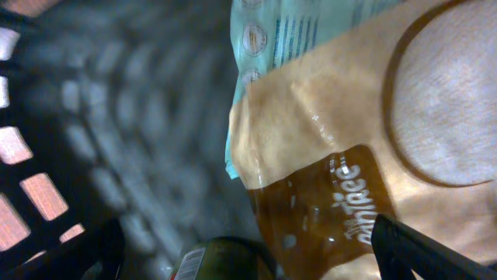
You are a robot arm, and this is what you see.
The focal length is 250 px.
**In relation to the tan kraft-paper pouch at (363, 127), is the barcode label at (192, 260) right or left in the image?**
left

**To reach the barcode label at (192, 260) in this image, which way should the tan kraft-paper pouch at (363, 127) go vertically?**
down

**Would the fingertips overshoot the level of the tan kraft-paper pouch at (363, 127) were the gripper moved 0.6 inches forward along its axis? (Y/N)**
N

